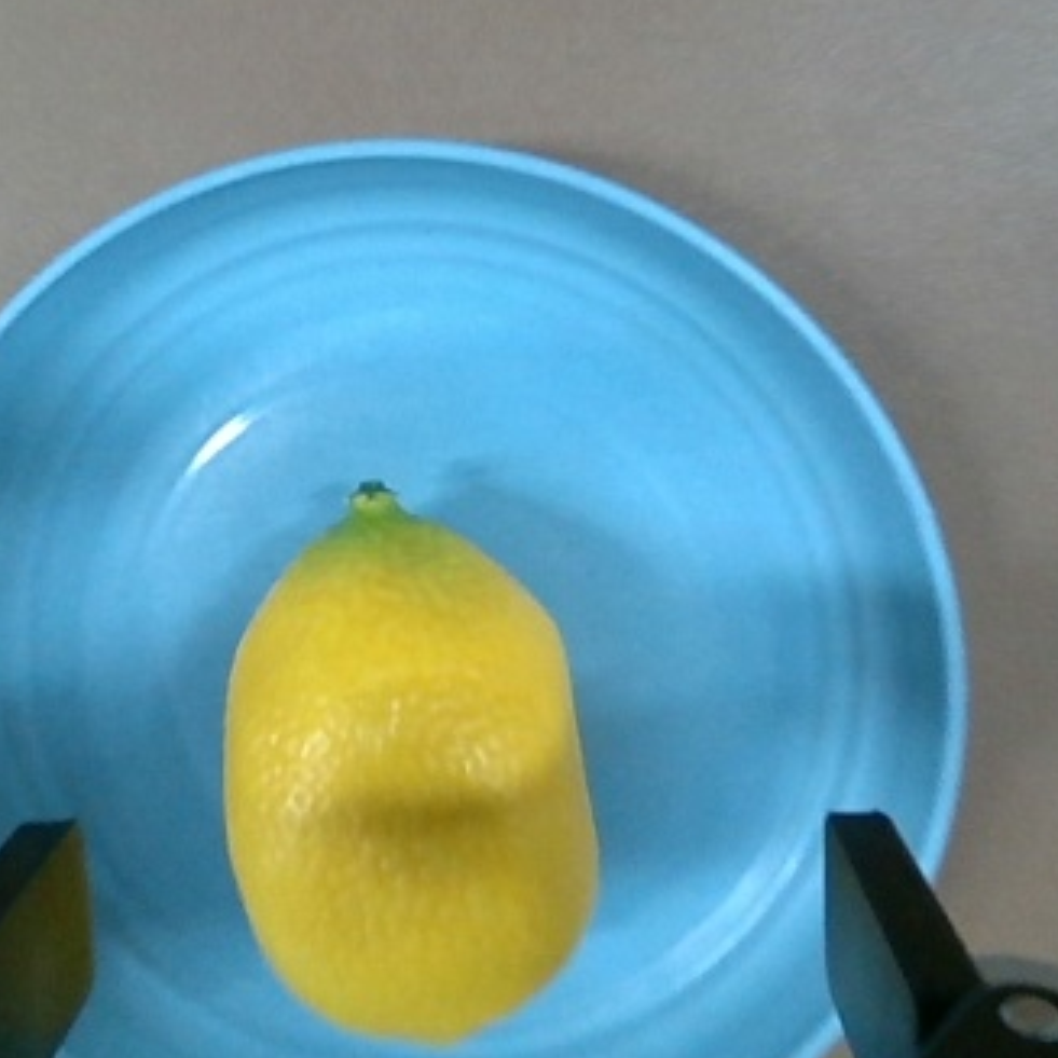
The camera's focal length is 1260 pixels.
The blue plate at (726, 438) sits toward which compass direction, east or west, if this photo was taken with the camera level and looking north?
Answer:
East
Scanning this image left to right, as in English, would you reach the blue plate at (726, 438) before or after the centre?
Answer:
After
